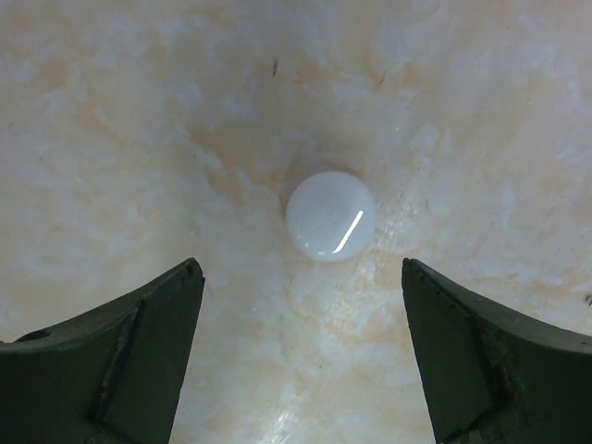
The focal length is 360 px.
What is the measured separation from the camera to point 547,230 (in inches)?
8.80

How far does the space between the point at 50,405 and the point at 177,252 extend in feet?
0.49

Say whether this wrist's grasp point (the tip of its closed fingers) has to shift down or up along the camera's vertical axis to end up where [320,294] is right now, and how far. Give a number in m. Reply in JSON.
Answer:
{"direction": "down", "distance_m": 0.025}

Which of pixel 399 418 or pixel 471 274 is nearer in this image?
pixel 471 274

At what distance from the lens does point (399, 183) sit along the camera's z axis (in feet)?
0.68

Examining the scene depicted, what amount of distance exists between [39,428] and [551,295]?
27.6cm

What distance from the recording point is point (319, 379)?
243 mm

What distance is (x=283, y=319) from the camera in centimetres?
22.7

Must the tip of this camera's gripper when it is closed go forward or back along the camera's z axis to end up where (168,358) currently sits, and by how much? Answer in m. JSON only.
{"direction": "back", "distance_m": 0.037}

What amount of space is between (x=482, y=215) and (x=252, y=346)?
164mm

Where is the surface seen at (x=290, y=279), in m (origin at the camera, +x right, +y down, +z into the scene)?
(-0.006, 0.035, 0.219)

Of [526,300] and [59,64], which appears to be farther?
[526,300]

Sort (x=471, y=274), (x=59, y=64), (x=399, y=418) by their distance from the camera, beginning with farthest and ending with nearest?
1. (x=399, y=418)
2. (x=471, y=274)
3. (x=59, y=64)

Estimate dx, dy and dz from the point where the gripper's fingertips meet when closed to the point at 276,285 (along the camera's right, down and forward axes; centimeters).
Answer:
(-1.6, 1.9, 7.0)

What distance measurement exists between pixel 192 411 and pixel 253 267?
11.4cm

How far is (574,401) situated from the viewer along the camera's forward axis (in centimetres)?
5.7

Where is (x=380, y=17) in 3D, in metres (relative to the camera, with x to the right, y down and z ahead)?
(0.040, -0.104, 0.181)

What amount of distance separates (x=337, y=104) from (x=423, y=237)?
94mm

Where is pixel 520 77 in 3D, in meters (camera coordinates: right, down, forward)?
(0.120, -0.079, 0.195)

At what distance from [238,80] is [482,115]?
13.4cm

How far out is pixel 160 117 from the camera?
187 millimetres

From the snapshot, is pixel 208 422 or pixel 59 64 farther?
pixel 208 422

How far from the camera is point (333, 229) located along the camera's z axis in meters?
0.21

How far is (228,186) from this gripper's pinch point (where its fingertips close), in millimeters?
76

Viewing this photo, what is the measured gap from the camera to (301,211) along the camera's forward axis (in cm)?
20.4

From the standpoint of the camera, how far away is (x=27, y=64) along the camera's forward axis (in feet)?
0.57

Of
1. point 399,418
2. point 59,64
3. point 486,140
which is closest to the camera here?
point 59,64
